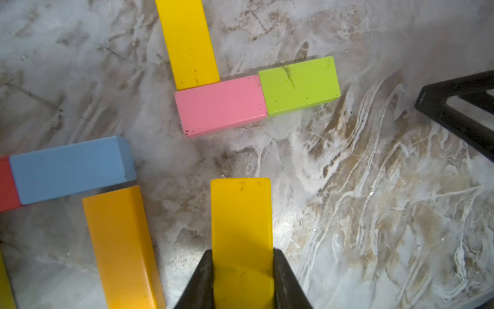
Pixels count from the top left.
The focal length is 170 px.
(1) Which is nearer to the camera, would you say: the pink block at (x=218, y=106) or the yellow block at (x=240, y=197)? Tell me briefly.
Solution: That's the yellow block.
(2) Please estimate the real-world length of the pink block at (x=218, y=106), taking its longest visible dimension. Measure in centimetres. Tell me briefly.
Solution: My estimate is 5.9 cm.
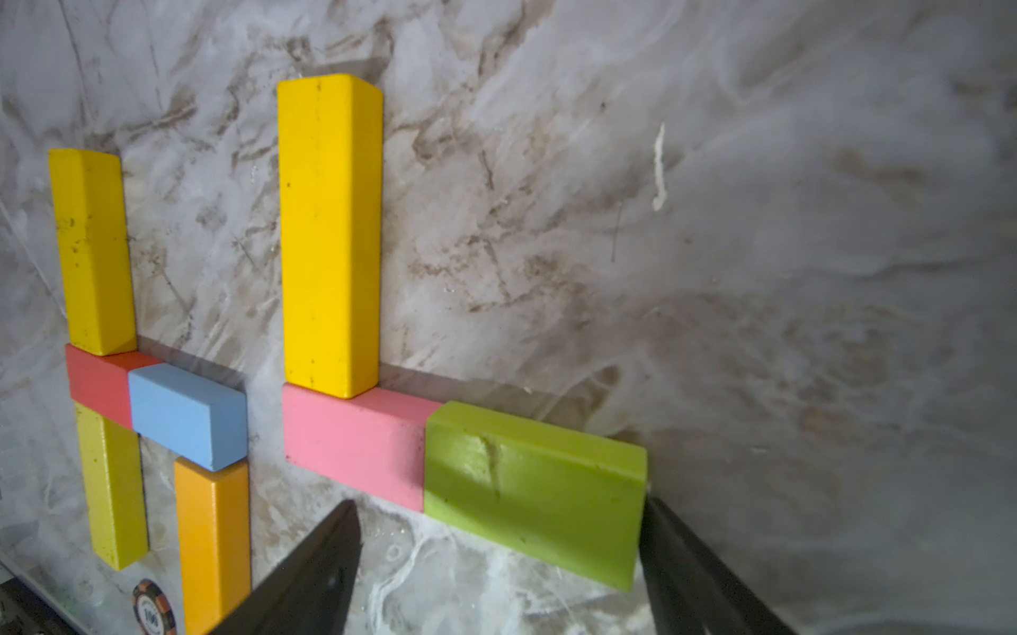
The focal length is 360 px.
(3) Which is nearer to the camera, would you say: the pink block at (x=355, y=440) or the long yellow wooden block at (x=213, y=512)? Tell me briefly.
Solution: That's the pink block.
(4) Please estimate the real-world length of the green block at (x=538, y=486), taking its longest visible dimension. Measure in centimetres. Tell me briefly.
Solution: My estimate is 5.8 cm.
